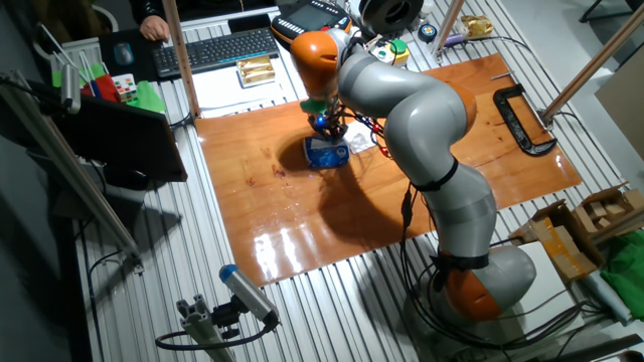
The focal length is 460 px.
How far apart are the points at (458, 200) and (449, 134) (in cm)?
13.7
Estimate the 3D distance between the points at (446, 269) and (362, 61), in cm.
49.8
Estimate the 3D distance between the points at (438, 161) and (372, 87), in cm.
23.2
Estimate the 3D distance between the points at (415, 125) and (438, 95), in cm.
8.8
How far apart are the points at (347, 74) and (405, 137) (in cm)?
24.9
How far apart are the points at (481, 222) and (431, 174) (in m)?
0.15
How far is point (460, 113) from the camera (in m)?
0.91
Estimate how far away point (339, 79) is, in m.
1.07
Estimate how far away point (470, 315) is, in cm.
95.3
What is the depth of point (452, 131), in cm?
90.5
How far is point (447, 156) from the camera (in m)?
0.91
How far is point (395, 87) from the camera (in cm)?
100.1
